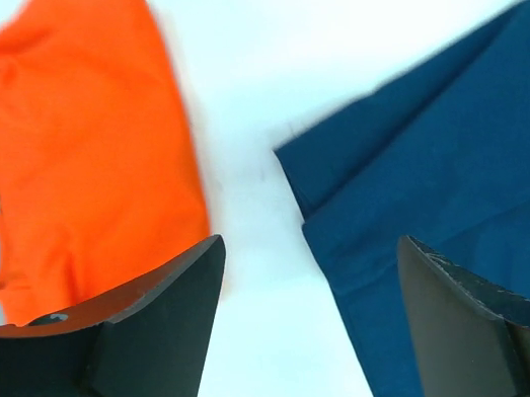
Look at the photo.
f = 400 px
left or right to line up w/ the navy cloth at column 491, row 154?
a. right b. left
a
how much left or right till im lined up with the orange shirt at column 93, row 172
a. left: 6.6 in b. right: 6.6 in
a
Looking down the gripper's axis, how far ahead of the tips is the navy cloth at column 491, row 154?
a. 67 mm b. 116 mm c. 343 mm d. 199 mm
b
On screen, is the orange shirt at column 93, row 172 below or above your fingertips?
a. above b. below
a
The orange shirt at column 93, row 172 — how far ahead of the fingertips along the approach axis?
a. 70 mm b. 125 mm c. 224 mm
b
